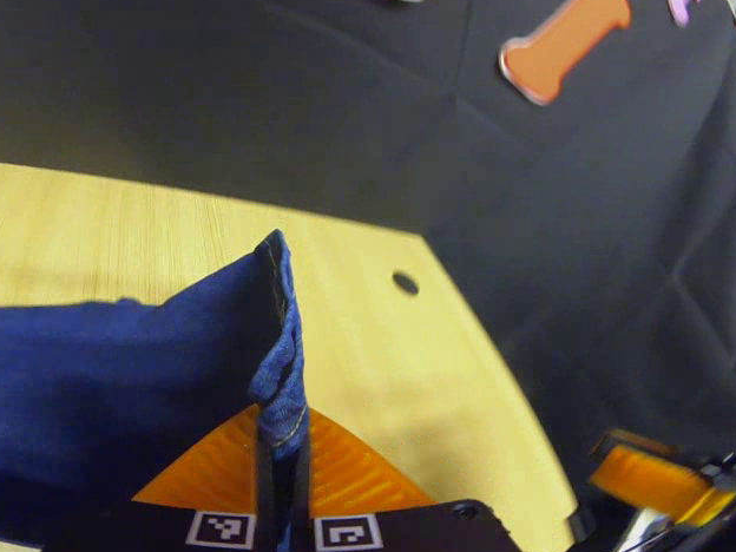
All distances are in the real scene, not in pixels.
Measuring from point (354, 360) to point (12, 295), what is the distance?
1.305 feet

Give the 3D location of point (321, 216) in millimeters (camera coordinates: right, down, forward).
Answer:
(-78, -115, 630)

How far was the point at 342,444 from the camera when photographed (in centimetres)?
11.4

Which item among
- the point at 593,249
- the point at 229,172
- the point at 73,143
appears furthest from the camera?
the point at 593,249

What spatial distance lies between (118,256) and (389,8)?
459 mm

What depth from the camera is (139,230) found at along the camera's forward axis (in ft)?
1.369

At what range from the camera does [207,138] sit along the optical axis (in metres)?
0.427

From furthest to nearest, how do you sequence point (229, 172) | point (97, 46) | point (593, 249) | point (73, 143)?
point (593, 249)
point (229, 172)
point (73, 143)
point (97, 46)

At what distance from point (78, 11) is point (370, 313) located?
0.558 meters

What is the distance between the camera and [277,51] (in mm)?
339

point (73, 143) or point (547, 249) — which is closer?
point (73, 143)

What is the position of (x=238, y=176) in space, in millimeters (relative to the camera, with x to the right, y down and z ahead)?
(-184, -165, 505)

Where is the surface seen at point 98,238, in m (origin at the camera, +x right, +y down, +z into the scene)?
(-0.326, -0.048, 0.373)

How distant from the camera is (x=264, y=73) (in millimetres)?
362

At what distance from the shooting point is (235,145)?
451 mm

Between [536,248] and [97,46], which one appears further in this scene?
[536,248]

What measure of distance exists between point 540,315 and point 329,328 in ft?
1.885

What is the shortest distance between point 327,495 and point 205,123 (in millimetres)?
467

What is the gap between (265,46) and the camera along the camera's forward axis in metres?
0.329

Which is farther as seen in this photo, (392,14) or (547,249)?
(547,249)

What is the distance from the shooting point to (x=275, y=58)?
1.137 ft

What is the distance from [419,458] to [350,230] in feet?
1.406

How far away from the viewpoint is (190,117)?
1.269ft
